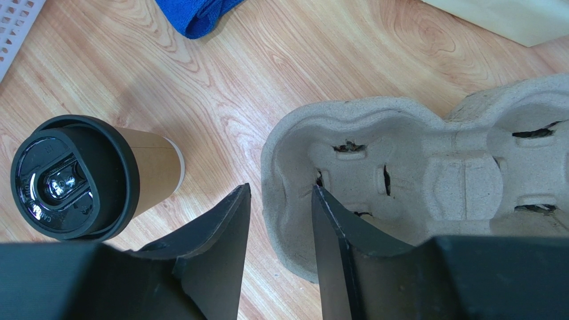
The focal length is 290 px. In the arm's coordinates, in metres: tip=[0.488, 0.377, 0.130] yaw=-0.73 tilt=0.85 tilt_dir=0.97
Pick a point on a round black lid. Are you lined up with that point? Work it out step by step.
Round black lid: pixel (76, 187)
Going straight down, the gripper lands at: (284, 187)
Gap right in the image ≈ -0.132 m
Gap up in the image ≈ 0.000 m
Image right, in the arm's axes = (cos(yaw), sin(yaw)) = (cos(-0.73), sin(-0.73)) = (0.745, -0.667)
Image up, in the arm's axes = (-sin(yaw), cos(yaw)) = (0.667, 0.745)
Move = gap right * image right + gap up * image up = -0.132 * (0.745, -0.667) + 0.000 * (0.667, 0.745) = (-0.098, 0.088) m
Target = tip + move = (0.488, 0.377) + (-0.098, 0.088) = (0.390, 0.465) m
Distance to move = sqrt((-0.098)^2 + 0.088^2) = 0.132 m
Lined up (within 0.02 m)? 0.132 >= 0.02, so no
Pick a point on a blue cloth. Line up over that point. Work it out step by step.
Blue cloth: pixel (192, 14)
Going straight down, the gripper lands at: (284, 187)
Gap right in the image ≈ -0.081 m
Gap up in the image ≈ 0.130 m
Image right, in the arm's axes = (cos(yaw), sin(yaw)) = (cos(-0.73), sin(-0.73)) = (0.745, -0.667)
Image up, in the arm's axes = (-sin(yaw), cos(yaw)) = (0.667, 0.745)
Move = gap right * image right + gap up * image up = -0.081 * (0.745, -0.667) + 0.130 * (0.667, 0.745) = (0.026, 0.151) m
Target = tip + move = (0.488, 0.377) + (0.026, 0.151) = (0.514, 0.528) m
Distance to move = sqrt(0.026^2 + 0.151^2) = 0.153 m
Already lined up (within 0.02 m)? 0.153 >= 0.02, so no
